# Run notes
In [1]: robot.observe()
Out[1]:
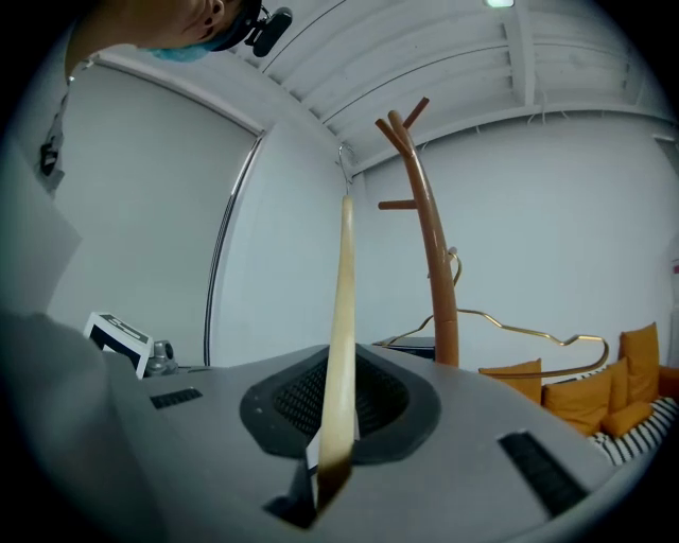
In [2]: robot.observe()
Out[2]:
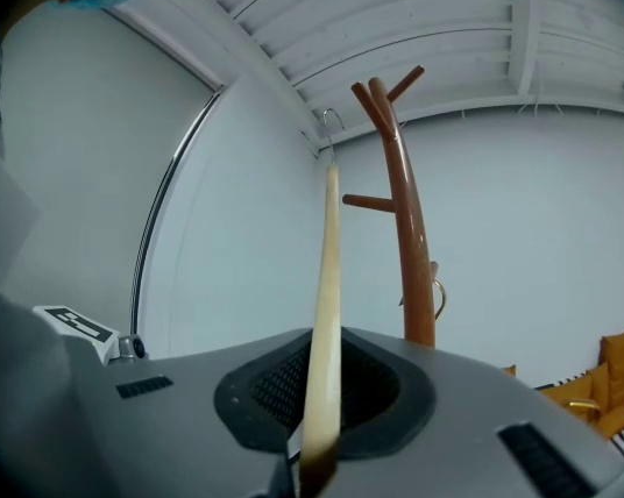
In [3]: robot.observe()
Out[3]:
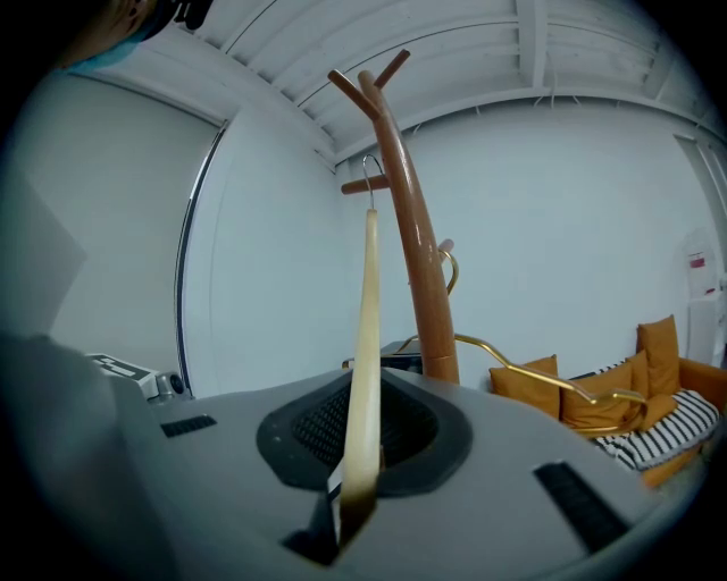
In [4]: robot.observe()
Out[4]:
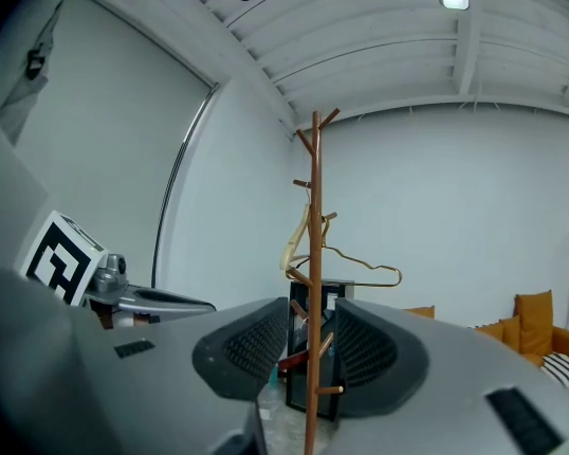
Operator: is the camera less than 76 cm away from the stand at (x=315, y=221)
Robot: Yes
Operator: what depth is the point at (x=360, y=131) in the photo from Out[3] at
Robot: 125.2 cm
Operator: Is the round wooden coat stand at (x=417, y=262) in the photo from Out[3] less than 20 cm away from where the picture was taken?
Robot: Yes
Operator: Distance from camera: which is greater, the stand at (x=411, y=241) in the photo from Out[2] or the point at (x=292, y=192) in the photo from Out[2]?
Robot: The point at (x=292, y=192) in the photo from Out[2]
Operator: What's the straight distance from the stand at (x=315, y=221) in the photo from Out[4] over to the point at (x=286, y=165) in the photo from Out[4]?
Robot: 147.1 cm
